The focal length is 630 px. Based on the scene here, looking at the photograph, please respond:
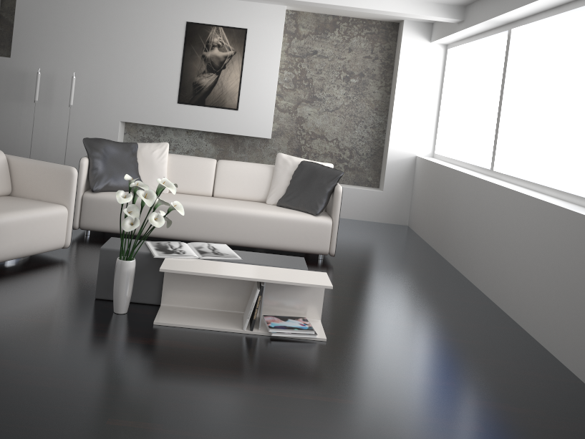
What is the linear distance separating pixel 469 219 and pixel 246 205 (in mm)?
1955

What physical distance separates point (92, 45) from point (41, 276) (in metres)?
4.12

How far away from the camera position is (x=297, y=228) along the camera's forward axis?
5.43m

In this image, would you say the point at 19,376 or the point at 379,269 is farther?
the point at 379,269

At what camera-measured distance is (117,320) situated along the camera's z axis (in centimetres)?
359

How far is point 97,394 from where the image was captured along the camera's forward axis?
274 centimetres

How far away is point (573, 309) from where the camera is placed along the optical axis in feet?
12.2

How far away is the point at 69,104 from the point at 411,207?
426cm

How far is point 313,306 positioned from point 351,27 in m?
4.82

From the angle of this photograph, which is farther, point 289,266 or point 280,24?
point 280,24

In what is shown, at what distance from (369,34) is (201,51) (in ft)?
6.95

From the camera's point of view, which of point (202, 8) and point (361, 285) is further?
point (202, 8)

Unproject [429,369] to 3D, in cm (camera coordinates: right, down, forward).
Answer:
(72, 78, 348)

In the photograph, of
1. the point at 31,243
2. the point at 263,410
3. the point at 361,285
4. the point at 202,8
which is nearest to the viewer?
the point at 263,410

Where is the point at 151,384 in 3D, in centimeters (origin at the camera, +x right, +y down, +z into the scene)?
(-62, 72, 289)

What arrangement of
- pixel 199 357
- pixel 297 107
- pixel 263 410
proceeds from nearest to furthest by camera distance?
pixel 263 410, pixel 199 357, pixel 297 107

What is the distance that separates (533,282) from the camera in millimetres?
4271

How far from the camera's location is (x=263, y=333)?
3646mm

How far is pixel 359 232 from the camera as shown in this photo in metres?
7.07

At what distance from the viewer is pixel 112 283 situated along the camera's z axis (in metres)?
3.86

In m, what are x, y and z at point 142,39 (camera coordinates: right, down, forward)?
(-1.82, -2.17, 7.39)

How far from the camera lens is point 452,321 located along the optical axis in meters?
4.34

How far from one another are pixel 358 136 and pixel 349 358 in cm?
485
